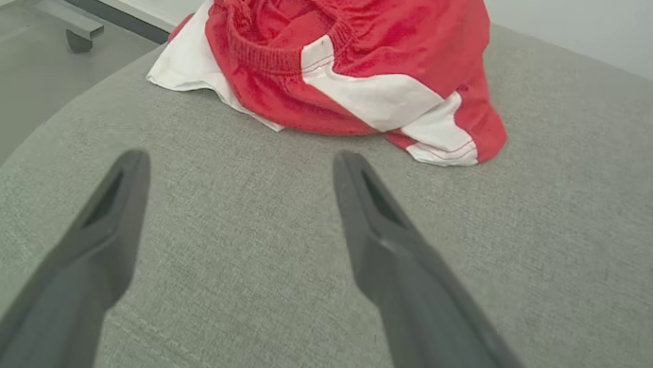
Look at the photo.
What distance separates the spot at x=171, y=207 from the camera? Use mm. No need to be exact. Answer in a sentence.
The spot at x=171, y=207 has a depth from the camera of 257 millimeters.

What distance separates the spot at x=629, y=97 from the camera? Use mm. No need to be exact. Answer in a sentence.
The spot at x=629, y=97 has a depth from the camera of 430 millimeters.

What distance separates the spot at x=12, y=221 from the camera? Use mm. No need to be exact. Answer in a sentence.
The spot at x=12, y=221 has a depth from the camera of 239 millimeters.

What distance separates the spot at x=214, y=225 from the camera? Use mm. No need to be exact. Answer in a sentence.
The spot at x=214, y=225 has a depth from the camera of 255 millimeters.

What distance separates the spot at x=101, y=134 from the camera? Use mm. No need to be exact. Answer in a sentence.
The spot at x=101, y=134 has a depth from the camera of 283 millimeters.

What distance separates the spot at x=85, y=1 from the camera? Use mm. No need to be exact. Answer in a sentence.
The spot at x=85, y=1 has a depth from the camera of 962 millimeters.

